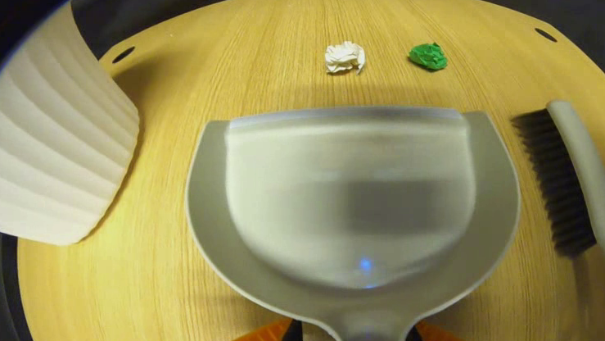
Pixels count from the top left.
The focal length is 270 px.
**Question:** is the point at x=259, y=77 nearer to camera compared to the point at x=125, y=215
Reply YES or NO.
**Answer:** NO

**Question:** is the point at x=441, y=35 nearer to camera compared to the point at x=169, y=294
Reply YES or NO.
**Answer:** NO

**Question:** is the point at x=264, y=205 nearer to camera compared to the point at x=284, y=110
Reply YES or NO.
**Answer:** YES

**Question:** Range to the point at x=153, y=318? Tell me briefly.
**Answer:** Close to 15.2cm.

